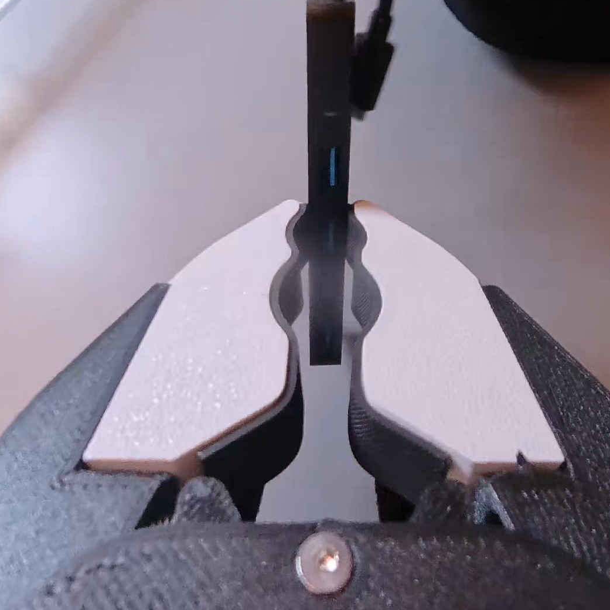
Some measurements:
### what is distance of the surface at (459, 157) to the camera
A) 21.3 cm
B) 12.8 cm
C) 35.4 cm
A

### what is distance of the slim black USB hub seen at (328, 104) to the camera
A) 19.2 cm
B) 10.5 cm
B

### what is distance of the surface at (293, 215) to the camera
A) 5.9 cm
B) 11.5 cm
B

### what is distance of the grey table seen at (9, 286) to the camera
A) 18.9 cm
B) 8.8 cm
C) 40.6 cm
A

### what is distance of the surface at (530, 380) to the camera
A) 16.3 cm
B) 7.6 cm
B

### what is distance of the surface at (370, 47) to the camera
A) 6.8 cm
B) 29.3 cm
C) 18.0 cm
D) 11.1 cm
D

